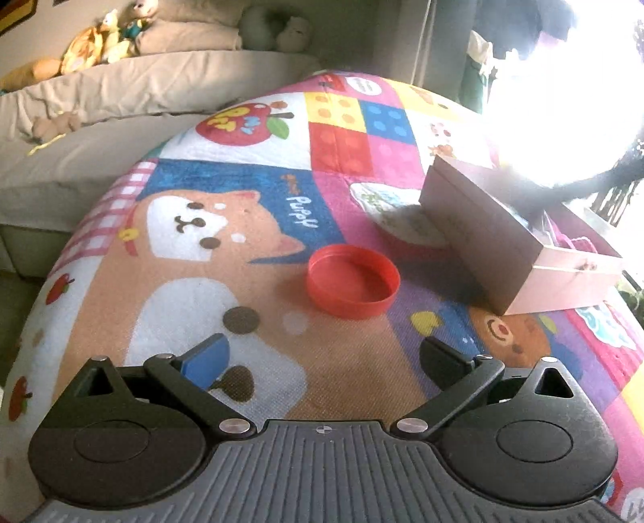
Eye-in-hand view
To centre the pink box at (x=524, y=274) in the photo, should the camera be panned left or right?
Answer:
right
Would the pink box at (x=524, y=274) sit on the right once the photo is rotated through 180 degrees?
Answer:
no
